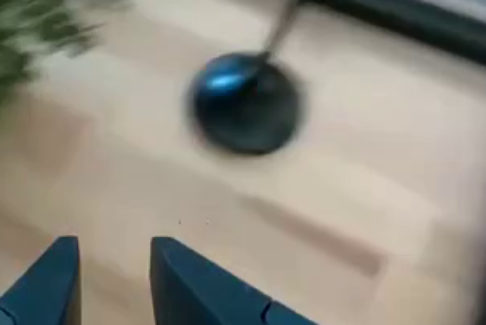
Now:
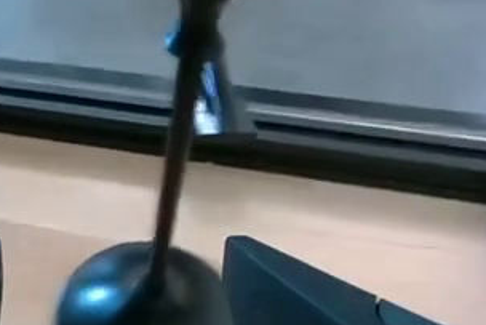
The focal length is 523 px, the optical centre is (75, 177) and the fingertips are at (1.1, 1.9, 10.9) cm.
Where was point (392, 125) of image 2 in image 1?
[460, 6]
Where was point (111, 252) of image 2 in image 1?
[237, 55]
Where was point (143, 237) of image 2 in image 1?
[258, 47]
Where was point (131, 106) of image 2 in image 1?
out of view
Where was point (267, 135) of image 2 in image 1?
out of view
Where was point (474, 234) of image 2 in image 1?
[485, 98]
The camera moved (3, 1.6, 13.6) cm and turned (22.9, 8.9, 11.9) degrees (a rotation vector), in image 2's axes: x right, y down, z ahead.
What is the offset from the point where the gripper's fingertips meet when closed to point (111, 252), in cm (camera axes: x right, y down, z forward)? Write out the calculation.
Match in image 1: (237, 55)
Lens distortion: small, but the shift is too small to rely on once the turn is undone
Depth: about 20.7 cm
Right of the camera = (x - centre x) * depth / focal length = (111 - 75) * 20.7 / 523 = 1.4 cm
Down from the camera = (y - centre y) * depth / focal length = (252 - 177) * 20.7 / 523 = 3.0 cm
Offset = (right, down, depth) - fingertips = (1.4, 3.0, 20.7) - (1.1, 1.9, 10.9) = (0.3, 1.1, 9.8) cm
If I closed now, would that point be between the fingertips? no
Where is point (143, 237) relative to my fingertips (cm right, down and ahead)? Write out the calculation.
Match in image 1: (258, 47)
Lens distortion: small, but the shift is too small to rely on once the turn is undone
Depth: about 22.3 cm
Right of the camera = (x - centre x) * depth / focal length = (143 - 75) * 22.3 / 523 = 2.9 cm
Down from the camera = (y - centre y) * depth / focal length = (237 - 177) * 22.3 / 523 = 2.6 cm
Offset = (right, down, depth) - fingertips = (2.9, 2.6, 22.3) - (1.1, 1.9, 10.9) = (1.8, 0.7, 11.4) cm
If I closed now, would that point be between the fingertips? no
